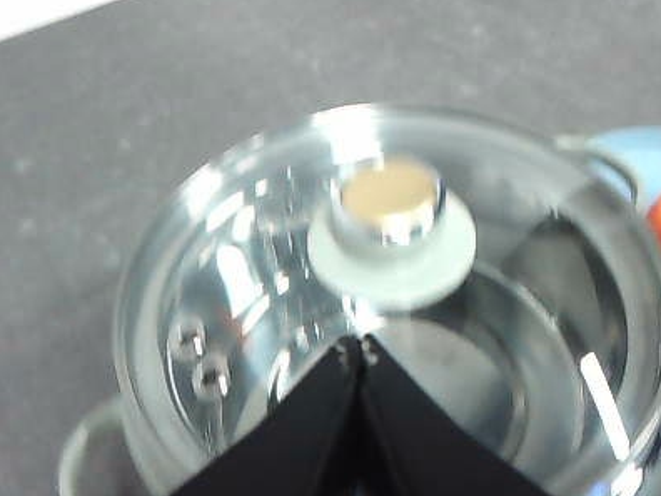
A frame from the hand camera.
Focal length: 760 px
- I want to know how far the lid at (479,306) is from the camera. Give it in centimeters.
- 44 centimeters
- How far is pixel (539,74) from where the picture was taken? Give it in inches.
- 26 inches
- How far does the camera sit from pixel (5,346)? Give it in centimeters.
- 51 centimeters
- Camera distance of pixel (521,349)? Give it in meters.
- 0.42 meters
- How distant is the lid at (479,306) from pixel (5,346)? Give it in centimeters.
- 31 centimeters
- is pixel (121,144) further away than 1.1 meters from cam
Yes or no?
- No
